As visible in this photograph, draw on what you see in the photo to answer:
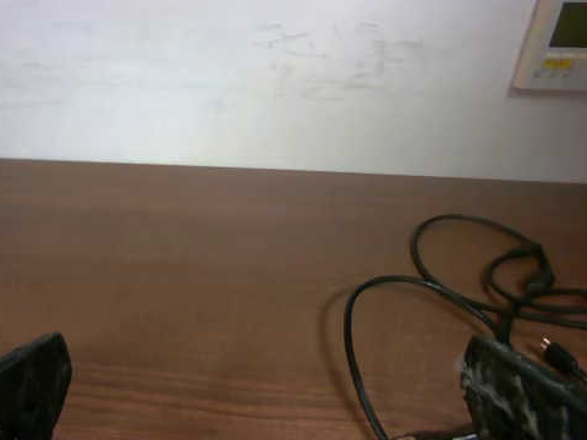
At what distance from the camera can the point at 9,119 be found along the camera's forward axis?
58.3 cm

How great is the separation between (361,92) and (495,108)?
20.0cm

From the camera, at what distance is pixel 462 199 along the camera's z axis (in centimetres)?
58.2

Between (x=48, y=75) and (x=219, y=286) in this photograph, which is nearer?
(x=219, y=286)

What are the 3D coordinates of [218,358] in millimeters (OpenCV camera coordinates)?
(-59, 108, 304)

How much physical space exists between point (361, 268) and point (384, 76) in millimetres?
305

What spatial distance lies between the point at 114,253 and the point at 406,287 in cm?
30.5

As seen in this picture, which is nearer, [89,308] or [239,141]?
[89,308]

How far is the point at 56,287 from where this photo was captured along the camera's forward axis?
0.359m

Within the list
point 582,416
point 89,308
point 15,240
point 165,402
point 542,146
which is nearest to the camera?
point 582,416

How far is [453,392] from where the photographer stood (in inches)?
11.62

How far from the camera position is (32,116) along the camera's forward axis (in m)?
0.583

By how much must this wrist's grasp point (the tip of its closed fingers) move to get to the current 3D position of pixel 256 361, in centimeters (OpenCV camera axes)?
(-2.2, 7.5, 21.1)

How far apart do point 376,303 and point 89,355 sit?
248mm

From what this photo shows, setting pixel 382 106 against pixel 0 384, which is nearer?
pixel 0 384

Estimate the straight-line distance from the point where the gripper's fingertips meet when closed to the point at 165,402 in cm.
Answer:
21.2

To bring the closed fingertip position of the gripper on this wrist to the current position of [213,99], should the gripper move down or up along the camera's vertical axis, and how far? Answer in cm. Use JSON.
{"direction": "up", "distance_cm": 21.4}

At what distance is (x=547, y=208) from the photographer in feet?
1.885

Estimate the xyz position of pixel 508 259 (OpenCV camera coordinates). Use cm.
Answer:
(23.5, 4.4, 45.3)

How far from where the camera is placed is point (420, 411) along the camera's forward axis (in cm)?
28.1

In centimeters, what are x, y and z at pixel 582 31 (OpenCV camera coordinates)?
(38.2, -25.0, 55.1)

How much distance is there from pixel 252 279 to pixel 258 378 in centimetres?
11.7

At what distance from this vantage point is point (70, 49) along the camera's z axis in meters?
0.540

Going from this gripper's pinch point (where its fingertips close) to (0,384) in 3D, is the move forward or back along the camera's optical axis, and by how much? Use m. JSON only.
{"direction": "back", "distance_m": 0.026}

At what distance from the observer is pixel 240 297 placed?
36.8 centimetres

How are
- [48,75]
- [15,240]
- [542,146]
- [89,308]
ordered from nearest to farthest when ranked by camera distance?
[89,308] → [15,240] → [48,75] → [542,146]

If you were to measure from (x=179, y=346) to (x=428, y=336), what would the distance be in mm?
207
